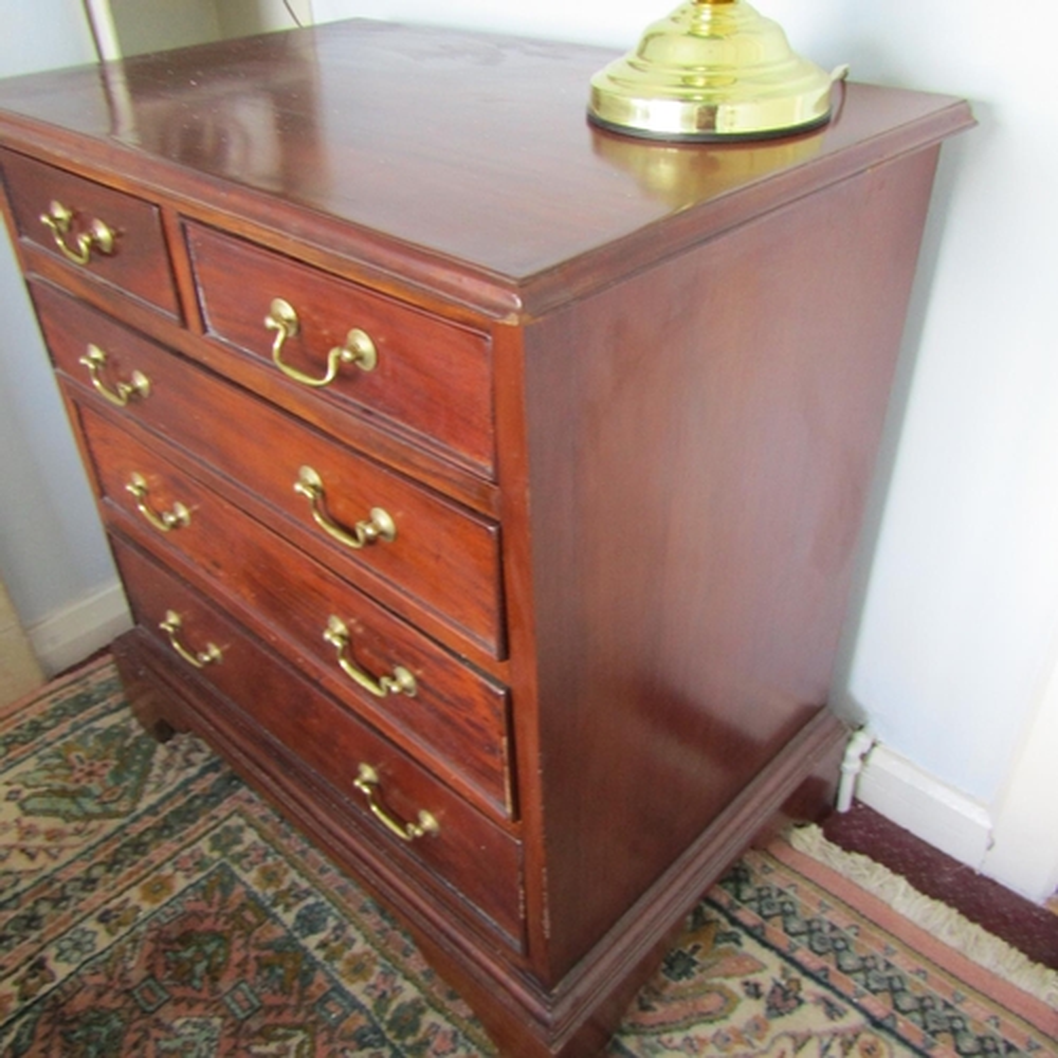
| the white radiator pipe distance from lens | 1.66 metres |
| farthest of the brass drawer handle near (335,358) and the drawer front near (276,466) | The drawer front |
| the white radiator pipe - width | 0.02 metres |
